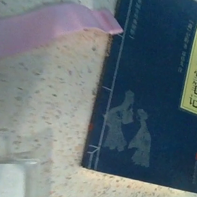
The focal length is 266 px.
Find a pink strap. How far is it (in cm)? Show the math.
Pixel: (49, 28)
Edge pixels: (49, 5), (56, 38)
Span in the image = √((56 - 49)² + (38 - 5)²) = 34 px
Actual span ≈ 2.5 cm
Depth = focal length · actual span / span in the image = 266 · 2.5 / 34 = 19.6 cm
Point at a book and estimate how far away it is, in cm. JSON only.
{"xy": [161, 110], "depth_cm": 24.4}
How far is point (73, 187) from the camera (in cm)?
21.0
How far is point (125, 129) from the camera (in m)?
0.23
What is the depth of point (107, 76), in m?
0.22
